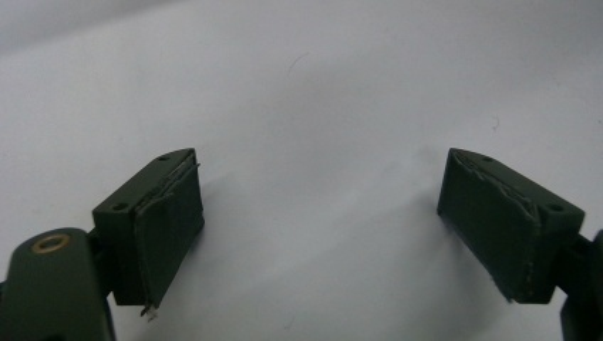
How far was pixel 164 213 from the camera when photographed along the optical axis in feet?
0.238

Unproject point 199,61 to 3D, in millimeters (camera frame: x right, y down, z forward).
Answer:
(-44, -47, 133)

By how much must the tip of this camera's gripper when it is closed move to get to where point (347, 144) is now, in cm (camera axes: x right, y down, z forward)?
(0.7, -1.6, 0.4)

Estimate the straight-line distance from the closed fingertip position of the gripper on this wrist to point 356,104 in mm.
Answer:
37

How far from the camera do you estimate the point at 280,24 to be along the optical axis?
0.144 meters

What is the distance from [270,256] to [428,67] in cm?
10.4

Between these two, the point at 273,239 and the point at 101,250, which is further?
the point at 273,239

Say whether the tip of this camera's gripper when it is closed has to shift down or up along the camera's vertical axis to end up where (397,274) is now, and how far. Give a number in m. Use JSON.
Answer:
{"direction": "down", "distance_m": 0.026}

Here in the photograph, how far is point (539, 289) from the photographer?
0.211 ft

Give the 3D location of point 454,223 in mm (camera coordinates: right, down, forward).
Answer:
(46, 16, 91)

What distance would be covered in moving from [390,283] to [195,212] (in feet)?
0.206

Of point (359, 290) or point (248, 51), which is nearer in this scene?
point (359, 290)

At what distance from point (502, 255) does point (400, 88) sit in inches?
3.16

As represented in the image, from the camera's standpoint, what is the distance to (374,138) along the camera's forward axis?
4.63 inches

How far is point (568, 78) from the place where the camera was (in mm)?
133

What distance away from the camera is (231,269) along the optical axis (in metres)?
0.096

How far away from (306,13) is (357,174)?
0.087m

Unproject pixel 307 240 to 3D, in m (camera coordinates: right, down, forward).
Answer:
(0.003, 0.023, 0.100)

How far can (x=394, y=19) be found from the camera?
0.482ft

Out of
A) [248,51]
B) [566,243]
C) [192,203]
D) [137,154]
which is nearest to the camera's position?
[566,243]

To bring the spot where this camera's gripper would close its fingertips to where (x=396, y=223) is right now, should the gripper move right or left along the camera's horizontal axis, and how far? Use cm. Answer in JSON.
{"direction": "right", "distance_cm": 2.2}

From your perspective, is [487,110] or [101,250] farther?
[487,110]

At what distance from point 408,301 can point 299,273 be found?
0.112 feet

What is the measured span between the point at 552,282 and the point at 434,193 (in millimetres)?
48

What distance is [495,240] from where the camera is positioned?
71 millimetres

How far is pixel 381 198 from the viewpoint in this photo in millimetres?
107

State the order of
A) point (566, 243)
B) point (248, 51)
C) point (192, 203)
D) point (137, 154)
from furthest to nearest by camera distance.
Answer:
point (248, 51) > point (137, 154) > point (192, 203) > point (566, 243)
